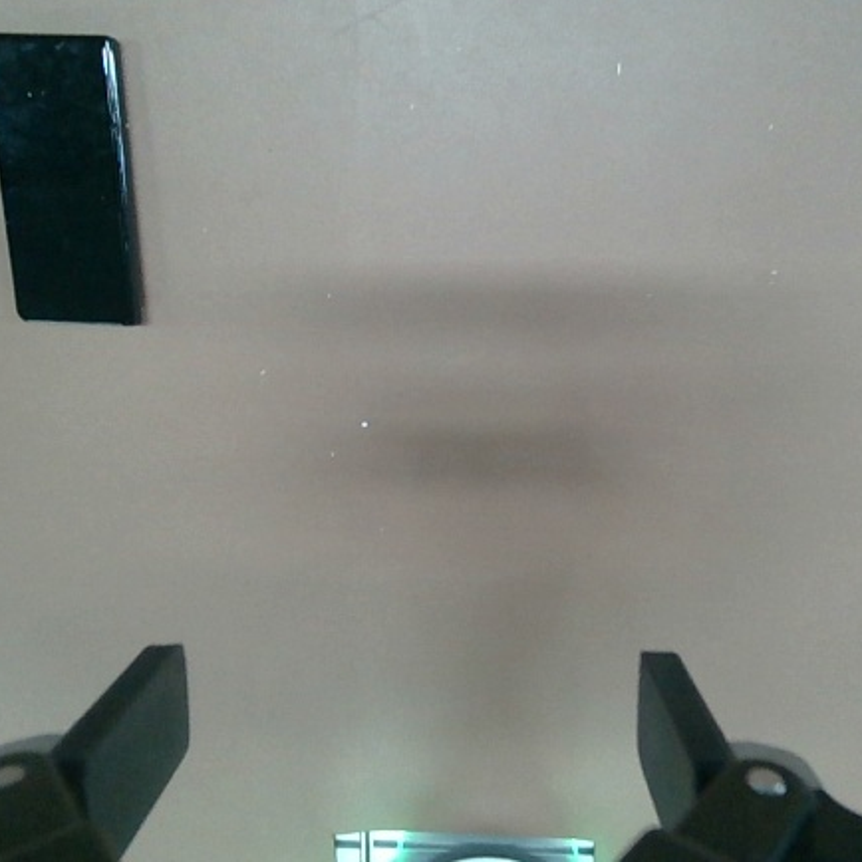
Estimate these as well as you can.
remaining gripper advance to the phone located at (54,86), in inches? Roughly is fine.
11 in
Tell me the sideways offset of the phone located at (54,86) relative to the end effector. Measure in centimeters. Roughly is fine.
left by 21 cm
